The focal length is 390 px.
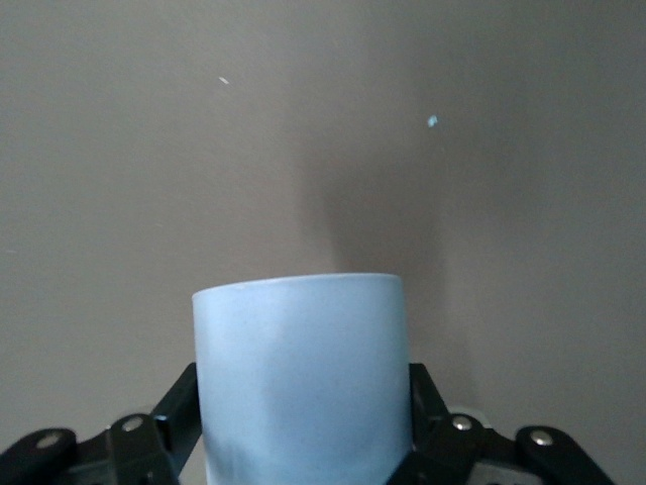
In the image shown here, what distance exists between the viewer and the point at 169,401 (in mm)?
124

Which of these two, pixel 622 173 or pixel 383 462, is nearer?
pixel 383 462

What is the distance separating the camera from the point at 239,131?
0.28m

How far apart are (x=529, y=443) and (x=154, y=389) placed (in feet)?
0.89

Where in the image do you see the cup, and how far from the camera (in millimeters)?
(301, 379), 107 millimeters

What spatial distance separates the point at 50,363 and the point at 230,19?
0.29 metres

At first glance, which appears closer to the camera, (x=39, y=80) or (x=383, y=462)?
(x=383, y=462)

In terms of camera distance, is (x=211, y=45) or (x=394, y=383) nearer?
(x=394, y=383)

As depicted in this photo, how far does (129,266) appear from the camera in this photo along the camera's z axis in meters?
0.29

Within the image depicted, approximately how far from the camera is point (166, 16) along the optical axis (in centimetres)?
28.6

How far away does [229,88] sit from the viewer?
28.4 centimetres

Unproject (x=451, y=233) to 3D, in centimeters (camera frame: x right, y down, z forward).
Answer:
(8.8, -0.7, 27.3)

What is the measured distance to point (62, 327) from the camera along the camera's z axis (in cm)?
29.6

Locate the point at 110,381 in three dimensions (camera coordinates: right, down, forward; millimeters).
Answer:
(-163, 104, 294)

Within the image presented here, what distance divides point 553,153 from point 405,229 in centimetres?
11.5

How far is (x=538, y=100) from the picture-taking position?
26.8 cm

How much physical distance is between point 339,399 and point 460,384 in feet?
0.65

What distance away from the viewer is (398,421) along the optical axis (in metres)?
0.12
